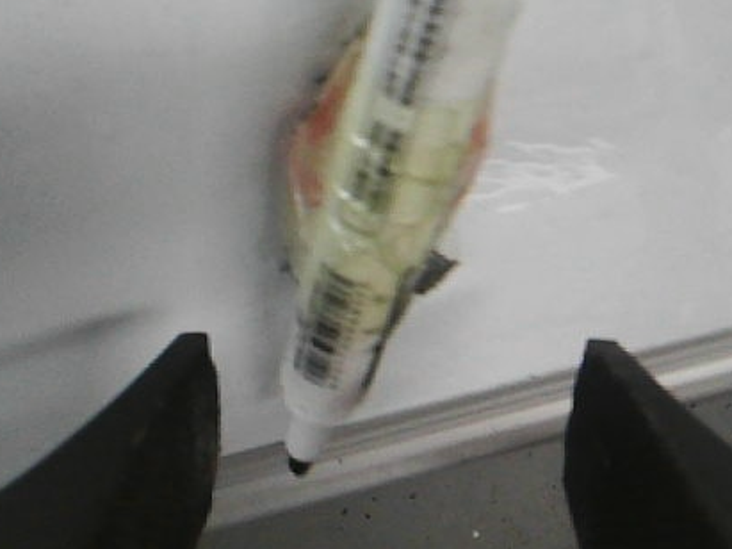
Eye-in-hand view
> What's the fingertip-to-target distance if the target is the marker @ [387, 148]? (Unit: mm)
34
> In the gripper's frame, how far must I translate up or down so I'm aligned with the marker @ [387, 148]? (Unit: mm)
34 up
